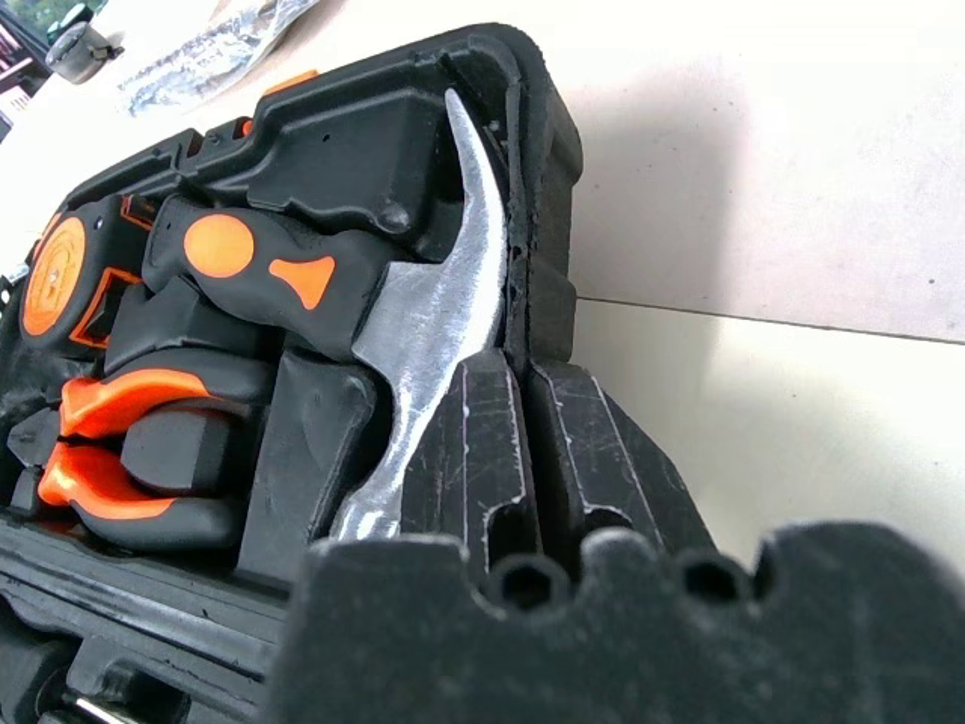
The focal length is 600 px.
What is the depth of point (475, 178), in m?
0.12
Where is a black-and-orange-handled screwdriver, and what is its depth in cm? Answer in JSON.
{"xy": [269, 270], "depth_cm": 14.8}
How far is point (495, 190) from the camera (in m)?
0.12
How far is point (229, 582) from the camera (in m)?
0.12
